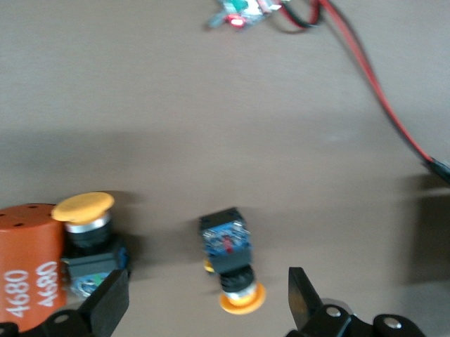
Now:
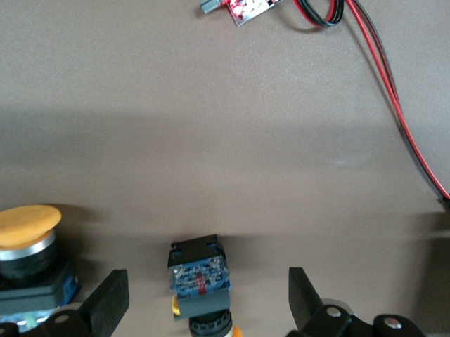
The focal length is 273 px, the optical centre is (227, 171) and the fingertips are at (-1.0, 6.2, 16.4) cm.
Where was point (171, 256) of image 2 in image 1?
[201, 225]
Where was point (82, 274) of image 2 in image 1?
[130, 246]
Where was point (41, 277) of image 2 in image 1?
[102, 247]
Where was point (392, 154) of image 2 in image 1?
[377, 127]
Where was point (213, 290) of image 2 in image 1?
[238, 249]
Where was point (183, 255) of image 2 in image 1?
[211, 222]
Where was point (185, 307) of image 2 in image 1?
[217, 265]
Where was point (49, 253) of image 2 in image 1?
[107, 229]
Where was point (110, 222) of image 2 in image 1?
[150, 203]
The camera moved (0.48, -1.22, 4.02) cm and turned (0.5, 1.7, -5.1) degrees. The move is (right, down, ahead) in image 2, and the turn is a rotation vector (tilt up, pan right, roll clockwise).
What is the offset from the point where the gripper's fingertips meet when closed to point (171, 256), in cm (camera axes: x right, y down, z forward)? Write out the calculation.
Same point in image 1: (201, 225)
Lens distortion: small
Corrected for the turn = (201, 225) rotated by (-0.5, -1.7, 5.1) degrees = (188, 225)
Parallax in y = 225 − 256 = -31 px
Pixels from centre = 225 − 171 = 54 px
Depth = (focal length × move down − pixels from centre × move ahead) ÷ parallax = (273 × (-1.22) − 54 × 4.02) ÷ (-31) = (-333.06 − 217.08) ÷ (-31) = -550.14 ÷ (-31) = 17.7 cm
Right of the camera = (x − centre x) × depth ÷ focal length = (171 − 227) × 17.7 ÷ 273 = -3.6 cm
Down from the camera = (y − centre y) × depth ÷ focal length = (256 − 171) × 17.7 ÷ 273 = 5.5 cm
Offset = (right, down, depth) − fingertips = (-3.6, 5.5, 17.7) − (-1.0, 6.2, 16.4) = (-2.6, -0.7, 1.3) cm
Would closing now pinch that exact spot? maybe
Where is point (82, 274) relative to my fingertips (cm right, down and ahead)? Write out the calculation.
Same point in image 1: (130, 246)
Lens distortion: small
Corrected for the turn = (130, 246) rotated by (-0.5, -1.7, 5.1) degrees = (114, 240)
Parallax in y = 240 − 274 = -34 px
Pixels from centre = 240 − 171 = 69 px
Depth = (focal length × move down − pixels from centre × move ahead) ÷ parallax = (273 × (-1.22) − 69 × 4.02) ÷ (-34) = (-333.06 − 277.38) ÷ (-34) = -610.44 ÷ (-34) = 18.0 cm
Right of the camera = (x − centre x) × depth ÷ focal length = (82 − 227) × 18.0 ÷ 273 = -9.6 cm
Down from the camera = (y − centre y) × depth ÷ focal length = (274 − 171) × 18.0 ÷ 273 = 6.8 cm
Offset = (right, down, depth) − fingertips = (-9.6, 6.8, 18.0) − (-1.0, 6.2, 16.4) = (-8.6, 0.6, 1.6) cm
Would closing now pinch that exact spot? no
